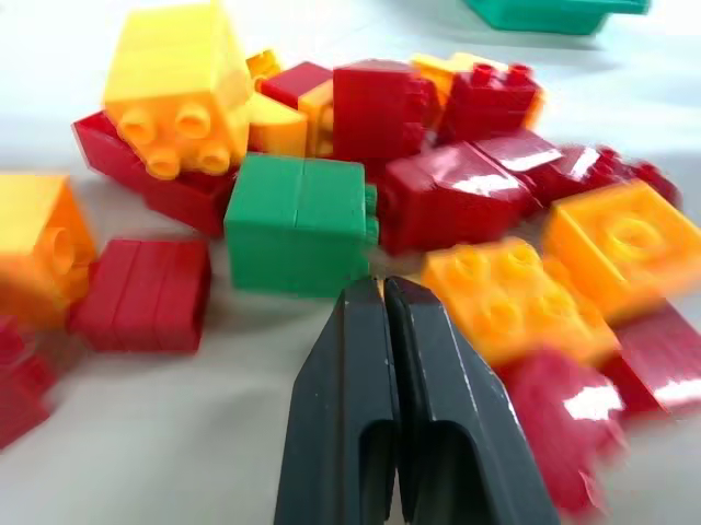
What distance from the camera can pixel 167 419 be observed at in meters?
0.105

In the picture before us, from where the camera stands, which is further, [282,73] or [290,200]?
[282,73]

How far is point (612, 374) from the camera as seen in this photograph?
11.0 cm

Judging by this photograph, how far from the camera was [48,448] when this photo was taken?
0.098m

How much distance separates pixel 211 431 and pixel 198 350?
0.078 ft

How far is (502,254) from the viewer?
0.378 ft

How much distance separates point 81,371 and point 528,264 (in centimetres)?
12.1

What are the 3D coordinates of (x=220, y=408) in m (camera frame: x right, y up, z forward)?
(-0.033, -0.036, 0.108)

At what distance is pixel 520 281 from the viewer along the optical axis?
0.112 m

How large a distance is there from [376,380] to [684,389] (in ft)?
0.290

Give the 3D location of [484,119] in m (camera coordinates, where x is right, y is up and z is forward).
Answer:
(0.051, 0.056, 0.166)

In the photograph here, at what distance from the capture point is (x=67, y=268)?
114 mm

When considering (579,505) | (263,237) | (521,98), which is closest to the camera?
(579,505)

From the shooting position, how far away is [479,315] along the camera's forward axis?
10.5 cm

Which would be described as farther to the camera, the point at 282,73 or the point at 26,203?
the point at 282,73

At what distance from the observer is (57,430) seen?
0.101 metres

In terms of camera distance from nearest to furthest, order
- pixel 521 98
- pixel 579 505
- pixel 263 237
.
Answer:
pixel 579 505, pixel 263 237, pixel 521 98

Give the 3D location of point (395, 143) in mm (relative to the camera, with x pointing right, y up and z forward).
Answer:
(16, 44, 157)

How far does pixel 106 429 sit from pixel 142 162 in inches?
3.26

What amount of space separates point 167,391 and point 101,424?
1.6cm

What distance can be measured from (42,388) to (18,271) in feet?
0.096

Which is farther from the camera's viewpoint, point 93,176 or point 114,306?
point 93,176

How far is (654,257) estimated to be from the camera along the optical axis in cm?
11.7
